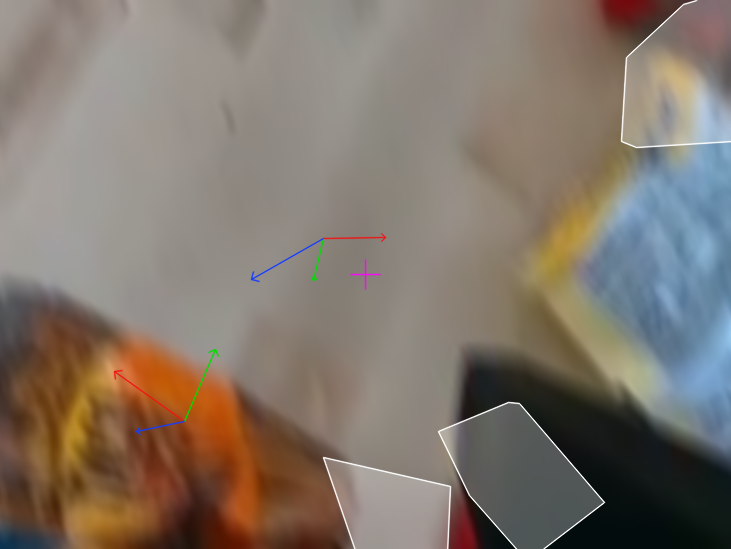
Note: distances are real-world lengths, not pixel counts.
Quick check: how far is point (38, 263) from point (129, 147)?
around 0.051 m
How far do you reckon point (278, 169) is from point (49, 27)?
around 0.091 m
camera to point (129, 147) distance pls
around 0.378 m
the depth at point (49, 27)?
around 0.373 m
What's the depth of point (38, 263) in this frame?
around 0.355 m
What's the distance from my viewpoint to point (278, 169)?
around 0.404 m
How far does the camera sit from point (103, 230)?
around 0.368 m
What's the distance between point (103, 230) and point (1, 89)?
around 0.056 m
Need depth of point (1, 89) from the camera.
around 0.360 m
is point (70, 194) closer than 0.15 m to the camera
no
